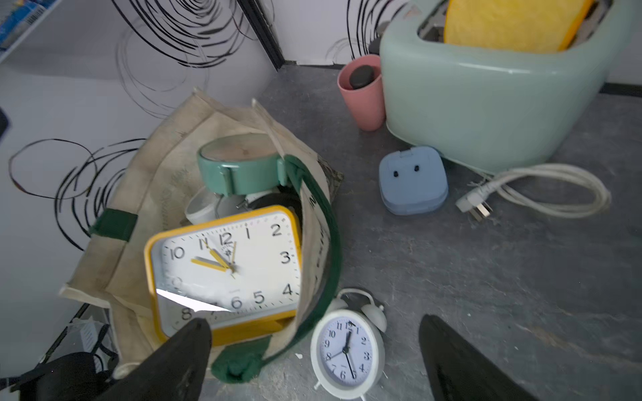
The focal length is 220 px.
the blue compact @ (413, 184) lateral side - right
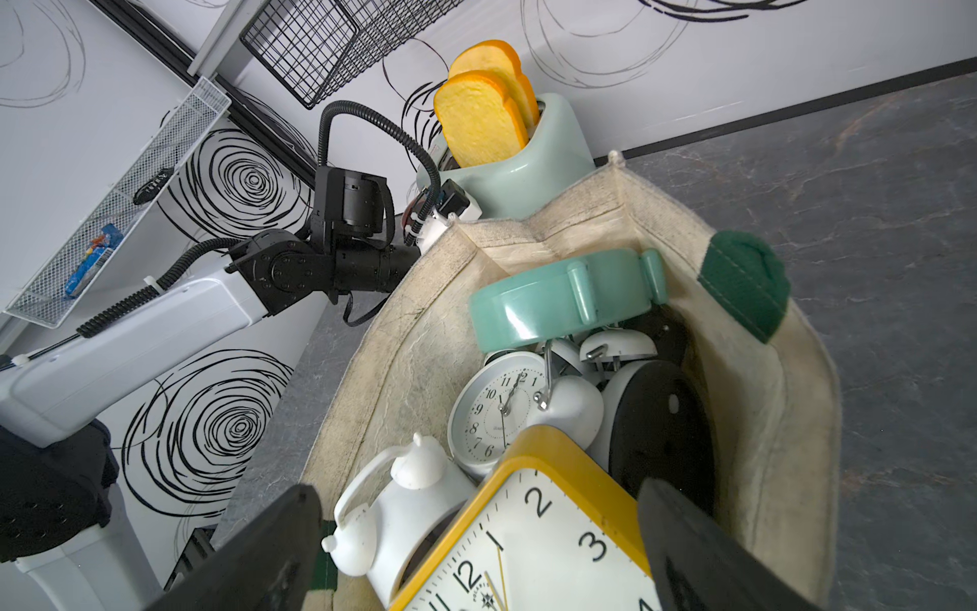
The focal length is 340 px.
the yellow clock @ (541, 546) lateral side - right
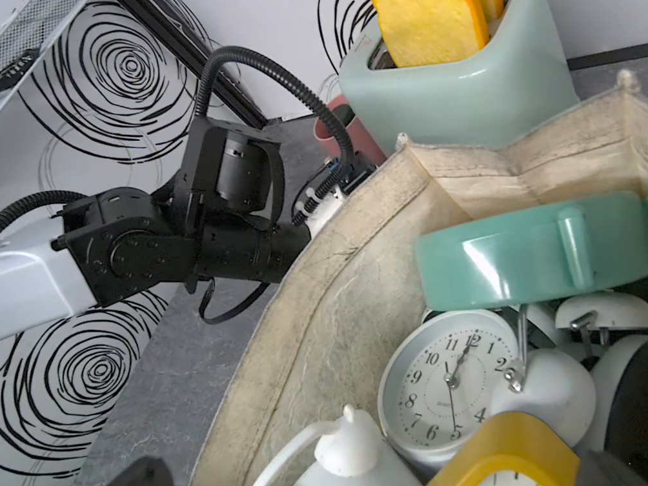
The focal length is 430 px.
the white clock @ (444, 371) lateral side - right
